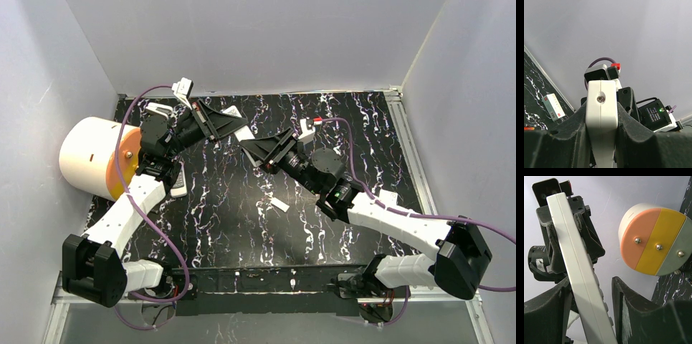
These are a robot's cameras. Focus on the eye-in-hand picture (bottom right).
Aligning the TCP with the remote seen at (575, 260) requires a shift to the left.
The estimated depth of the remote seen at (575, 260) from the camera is 12 cm.
